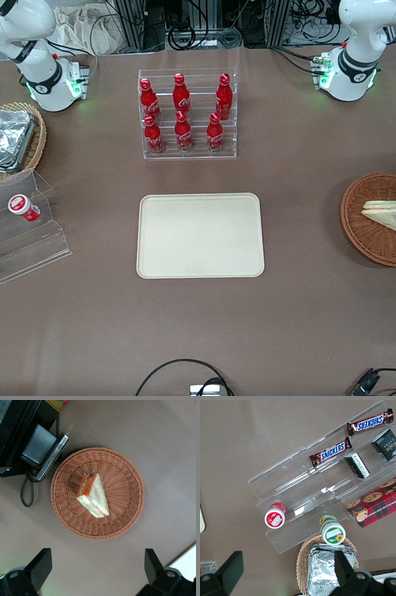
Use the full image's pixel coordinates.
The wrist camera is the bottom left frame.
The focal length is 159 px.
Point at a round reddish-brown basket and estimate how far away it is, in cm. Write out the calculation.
Position in the image: (130, 511)
Edges: (54, 475), (141, 512)
Span in pixels = √((141 − 54)² + (512 − 475)²) = 95 px
Real span ≈ 29.0 cm
Distance = focal length × real span ÷ span in pixels = 159 × 29.0 ÷ 95 = 48.5 cm
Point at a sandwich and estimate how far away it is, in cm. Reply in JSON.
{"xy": [92, 495], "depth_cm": 42.7}
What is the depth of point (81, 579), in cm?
63.3
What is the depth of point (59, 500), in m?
0.52
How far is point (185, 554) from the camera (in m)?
0.58
